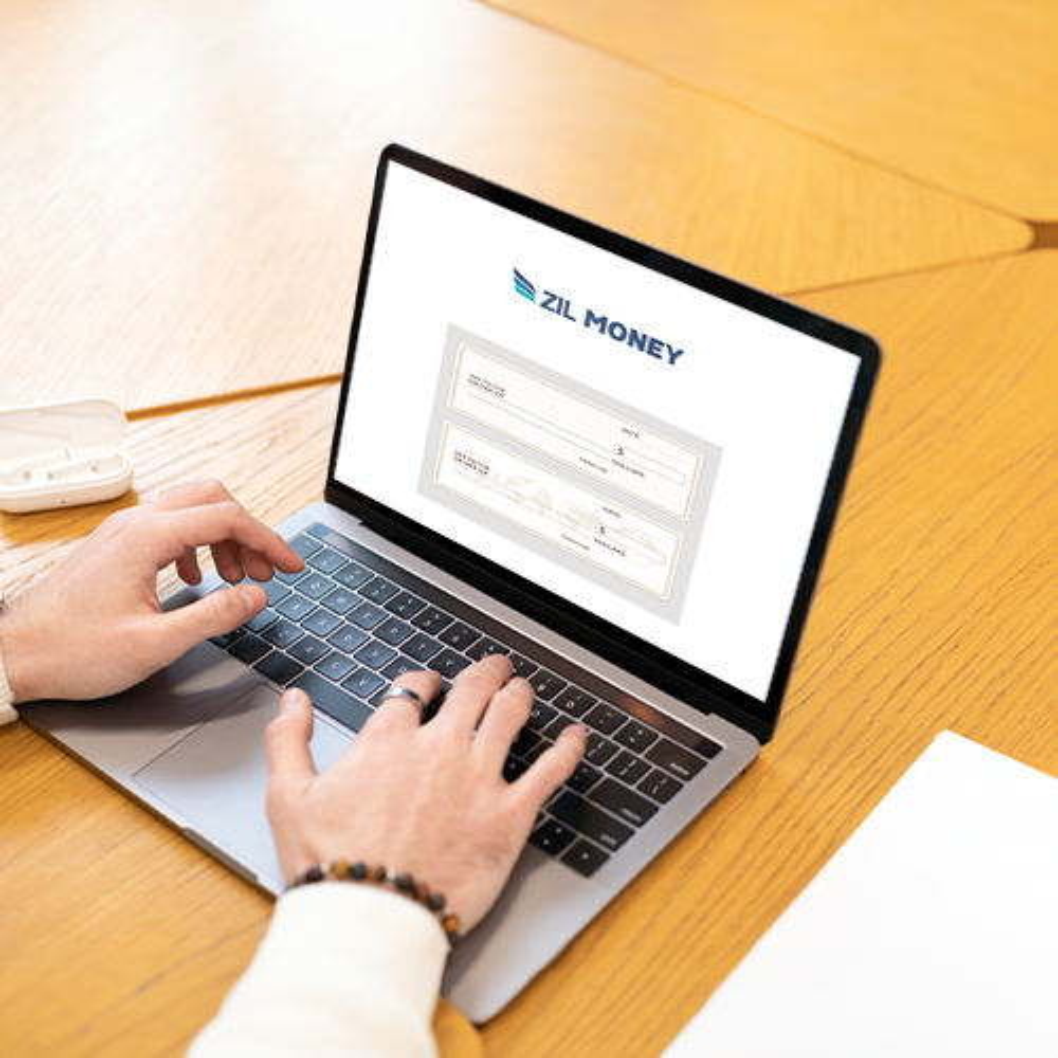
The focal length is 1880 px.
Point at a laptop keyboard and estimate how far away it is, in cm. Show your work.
Pixel: (447, 635)
Endpoints: (261, 585), (671, 796)
Apparent size = √((671 - 261)² + (796 - 585)²) = 461 px
Real size ≈ 21.8 cm
Distance from the camera = focal length · real size / apparent size = 1880 · 21.8 / 461 = 88.9 cm
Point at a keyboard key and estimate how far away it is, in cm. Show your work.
Pixel: (589, 819)
Endpoints: (553, 800), (625, 841)
Apparent size = √((625 - 553)² + (841 - 800)²) = 83 px
Real size ≈ 3.6 cm
Distance from the camera = focal length · real size / apparent size = 1880 · 3.6 / 83 = 81.5 cm
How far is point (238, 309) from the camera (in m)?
1.16
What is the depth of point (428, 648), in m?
0.90
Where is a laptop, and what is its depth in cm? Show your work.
Pixel: (532, 546)
Endpoints: (265, 889), (728, 280)
Apparent size = √((728 - 265)² + (889 - 280)²) = 765 px
Real size ≈ 35.4 cm
Distance from the camera = focal length · real size / apparent size = 1880 · 35.4 / 765 = 87.0 cm
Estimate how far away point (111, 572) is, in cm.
87.4
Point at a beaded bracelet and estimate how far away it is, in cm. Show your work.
Pixel: (386, 879)
Endpoints: (309, 868), (458, 917)
Apparent size = √((458 - 309)² + (917 - 868)²) = 157 px
Real size ≈ 6.3 cm
Distance from the camera = focal length · real size / apparent size = 1880 · 6.3 / 157 = 75.4 cm
